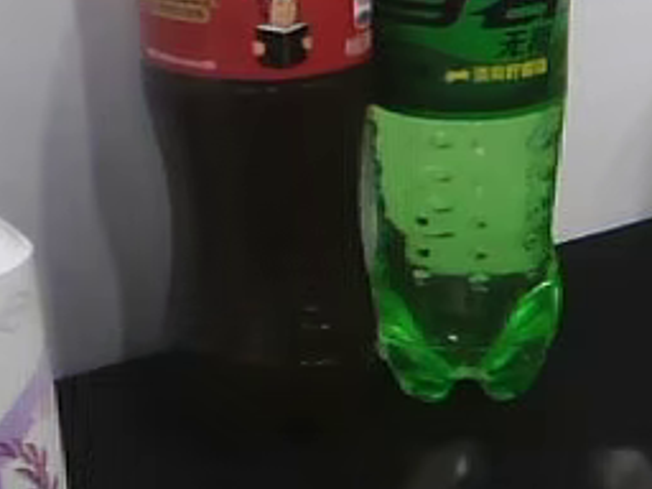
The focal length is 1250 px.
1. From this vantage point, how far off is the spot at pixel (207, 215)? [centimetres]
33.3 cm.
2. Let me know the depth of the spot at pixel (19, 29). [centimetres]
Roughly 36.1 cm from the viewpoint.
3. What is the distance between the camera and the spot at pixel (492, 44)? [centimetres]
Estimated at 32.9 cm.
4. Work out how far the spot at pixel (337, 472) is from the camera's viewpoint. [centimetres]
About 34.6 cm.
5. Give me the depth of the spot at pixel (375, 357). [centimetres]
Roughly 36.8 cm.
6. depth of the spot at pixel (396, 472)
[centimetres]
That's 34.4 cm.
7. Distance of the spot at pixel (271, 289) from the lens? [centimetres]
I'd estimate 33.7 cm.
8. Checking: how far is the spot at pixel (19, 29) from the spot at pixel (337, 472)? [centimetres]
Best guess: 15.0 cm.
